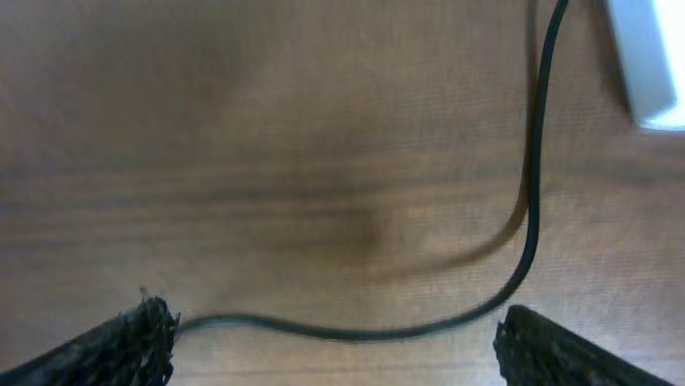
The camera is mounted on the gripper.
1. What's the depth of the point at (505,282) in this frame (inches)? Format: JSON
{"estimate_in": 6.4}
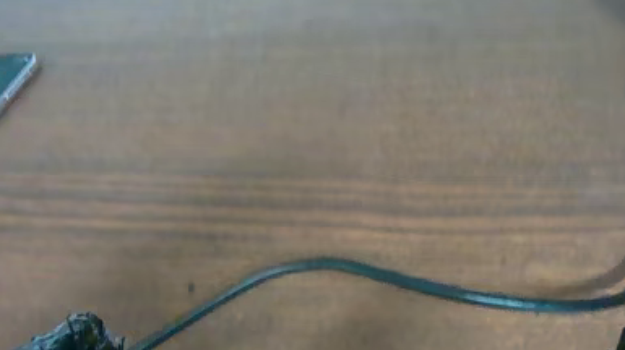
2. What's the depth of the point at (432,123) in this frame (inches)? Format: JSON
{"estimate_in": 10.6}
